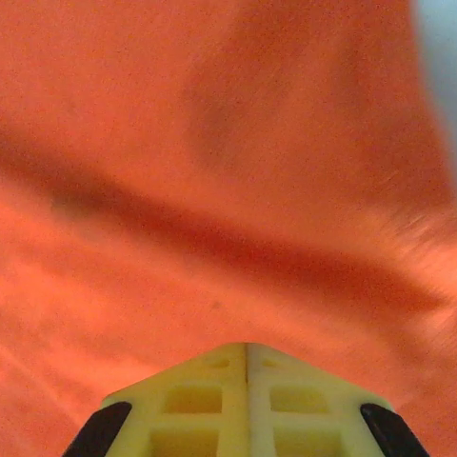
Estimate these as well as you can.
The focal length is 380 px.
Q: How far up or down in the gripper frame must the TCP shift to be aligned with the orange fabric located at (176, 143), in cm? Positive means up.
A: 4.0
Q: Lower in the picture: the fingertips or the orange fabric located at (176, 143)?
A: the fingertips
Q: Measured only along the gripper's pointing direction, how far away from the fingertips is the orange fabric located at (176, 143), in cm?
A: 6.3
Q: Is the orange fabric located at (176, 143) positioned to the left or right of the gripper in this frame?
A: left
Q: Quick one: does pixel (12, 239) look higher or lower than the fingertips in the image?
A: higher
